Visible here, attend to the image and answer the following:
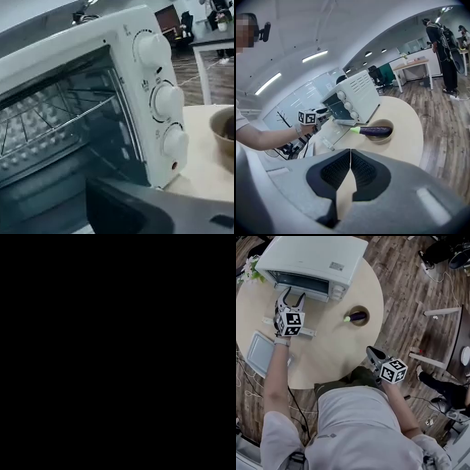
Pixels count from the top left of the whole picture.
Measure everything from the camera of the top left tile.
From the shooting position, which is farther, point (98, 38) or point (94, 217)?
point (98, 38)

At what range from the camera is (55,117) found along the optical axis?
0.380 meters

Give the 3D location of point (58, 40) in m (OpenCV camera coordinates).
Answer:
(-0.047, -0.070, 0.122)

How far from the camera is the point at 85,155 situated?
0.379 meters

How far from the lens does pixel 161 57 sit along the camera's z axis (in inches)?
7.03

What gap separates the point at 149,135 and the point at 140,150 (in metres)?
0.030

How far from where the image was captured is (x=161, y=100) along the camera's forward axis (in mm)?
198

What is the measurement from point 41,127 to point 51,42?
11.73 inches

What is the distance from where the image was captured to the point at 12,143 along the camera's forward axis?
0.327 metres

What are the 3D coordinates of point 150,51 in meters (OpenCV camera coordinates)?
(0.039, -0.069, 0.172)

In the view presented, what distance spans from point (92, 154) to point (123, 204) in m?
0.327

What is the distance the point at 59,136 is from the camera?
0.399 metres

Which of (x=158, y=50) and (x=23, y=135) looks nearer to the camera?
(x=158, y=50)

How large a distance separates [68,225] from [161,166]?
0.159 metres

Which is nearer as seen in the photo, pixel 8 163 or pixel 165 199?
pixel 165 199

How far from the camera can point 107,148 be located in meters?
0.319

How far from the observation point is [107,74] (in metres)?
0.198
